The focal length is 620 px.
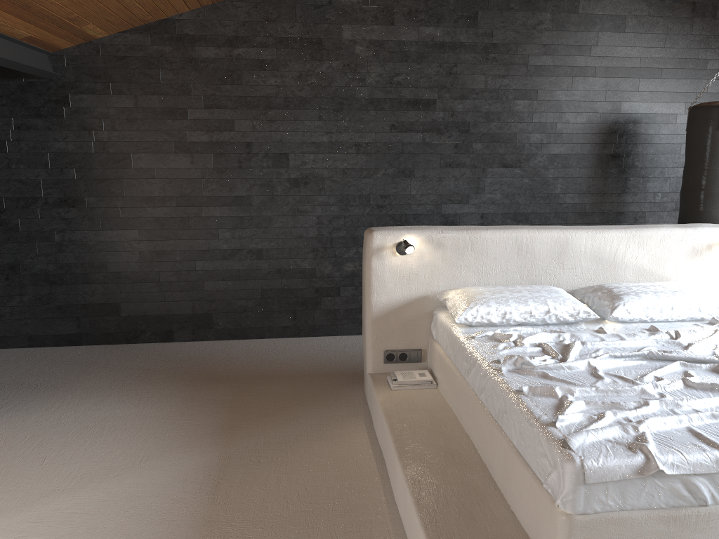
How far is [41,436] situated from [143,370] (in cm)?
108

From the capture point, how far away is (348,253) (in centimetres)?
527

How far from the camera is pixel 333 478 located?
3.10 meters

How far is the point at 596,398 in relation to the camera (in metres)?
2.51

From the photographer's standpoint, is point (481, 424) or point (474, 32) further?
point (474, 32)

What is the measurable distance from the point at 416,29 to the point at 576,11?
4.46 feet

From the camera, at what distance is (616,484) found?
2.04 meters

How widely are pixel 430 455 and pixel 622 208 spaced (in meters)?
3.59

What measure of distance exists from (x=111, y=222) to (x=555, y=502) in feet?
13.2

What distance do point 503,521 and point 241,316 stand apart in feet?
10.8

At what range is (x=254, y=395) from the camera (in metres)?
4.12

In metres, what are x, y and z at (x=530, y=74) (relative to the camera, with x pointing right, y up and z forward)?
(1.42, 1.62, 5.18)

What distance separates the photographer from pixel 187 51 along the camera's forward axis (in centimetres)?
478

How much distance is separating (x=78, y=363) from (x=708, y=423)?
4.16 meters

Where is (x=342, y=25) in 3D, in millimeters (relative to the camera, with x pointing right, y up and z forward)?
(-130, 1912, 4905)

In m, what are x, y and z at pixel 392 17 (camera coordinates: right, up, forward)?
(0.26, 1.99, 4.94)

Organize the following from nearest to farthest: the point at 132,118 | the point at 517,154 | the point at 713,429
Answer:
the point at 713,429
the point at 132,118
the point at 517,154

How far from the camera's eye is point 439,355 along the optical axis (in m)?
3.69

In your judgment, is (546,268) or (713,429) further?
(546,268)

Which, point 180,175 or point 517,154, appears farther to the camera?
point 517,154

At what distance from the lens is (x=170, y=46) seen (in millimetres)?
4762

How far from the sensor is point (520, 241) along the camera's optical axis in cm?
390

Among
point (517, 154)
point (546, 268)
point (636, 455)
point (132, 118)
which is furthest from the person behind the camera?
point (517, 154)
